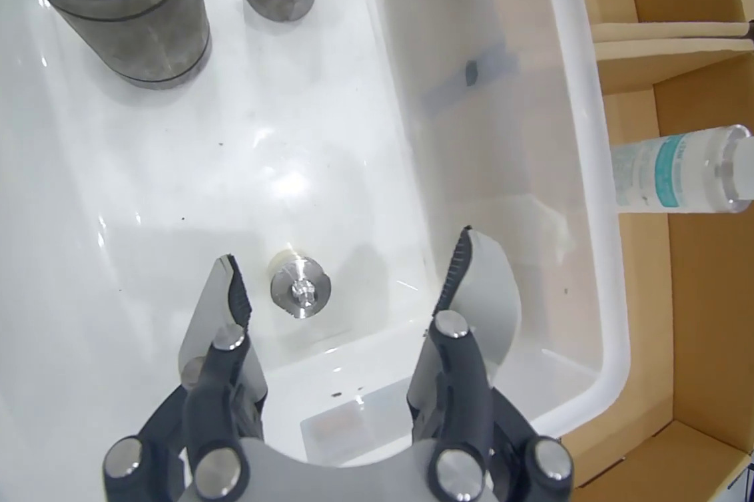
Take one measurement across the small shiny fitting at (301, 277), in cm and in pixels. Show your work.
Actual size ≈ 2.8 cm
Endpoints: (280, 307), (314, 261)
Size in the image = √((314 - 280)² + (307 - 261)²) = 57 px
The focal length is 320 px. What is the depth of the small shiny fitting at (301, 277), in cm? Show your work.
Distance = focal length · actual size / size in the image = 320 · 2.8 / 57 = 15.7 cm
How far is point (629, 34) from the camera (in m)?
0.136
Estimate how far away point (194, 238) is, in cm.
15.9
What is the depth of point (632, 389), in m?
0.256
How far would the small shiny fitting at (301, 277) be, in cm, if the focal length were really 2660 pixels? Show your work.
Distance = focal length · actual size / size in the image = 2660 · 2.8 / 57 = 130.7 cm
